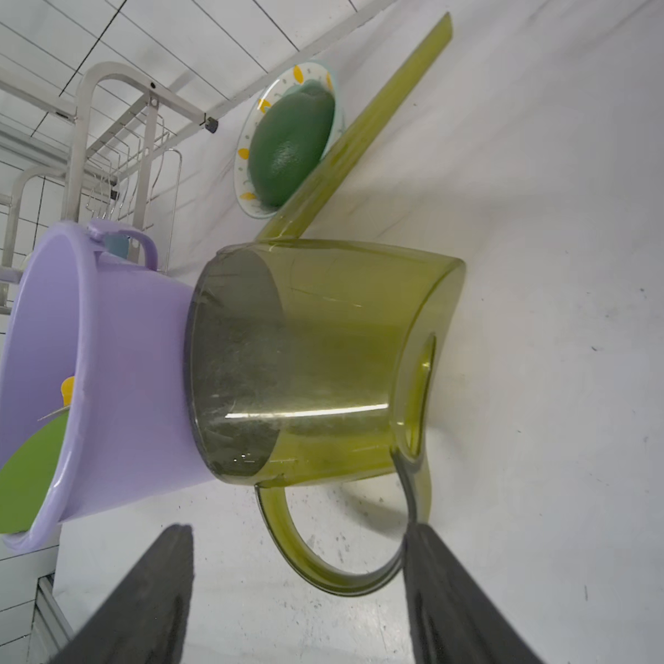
In this photo, which way must the olive watering can at (326,356) travel vertically to reach the bright green blade at (23,483): up or down? Answer: down
Does the hand show up to the left of the bright green blade at (23,483) in the frame? Answer: no
In comparison with the olive watering can at (326,356), is the bright green blade at (23,483) positioned left or right in the photo? Answer: left
